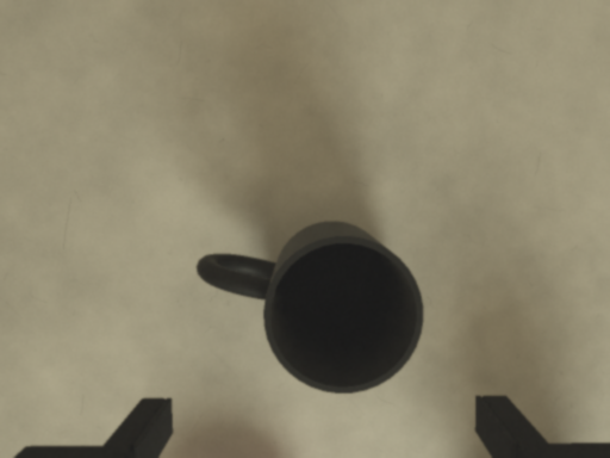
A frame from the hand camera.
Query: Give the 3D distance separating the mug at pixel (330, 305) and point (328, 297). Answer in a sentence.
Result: From the mug at pixel (330, 305) to point (328, 297) it is 5 mm.
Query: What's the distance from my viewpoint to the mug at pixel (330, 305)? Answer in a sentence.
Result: From the viewpoint of this photo, the mug at pixel (330, 305) is 310 mm away.
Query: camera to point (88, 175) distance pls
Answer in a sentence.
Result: From the lens, point (88, 175) is about 307 mm away.
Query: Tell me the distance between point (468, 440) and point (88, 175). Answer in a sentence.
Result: As the crow flies, point (468, 440) to point (88, 175) is 272 mm.
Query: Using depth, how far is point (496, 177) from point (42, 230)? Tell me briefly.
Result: Straight-line distance, point (496, 177) to point (42, 230): 262 mm.
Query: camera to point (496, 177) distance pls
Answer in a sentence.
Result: The camera's distance to point (496, 177) comes out to 308 mm.
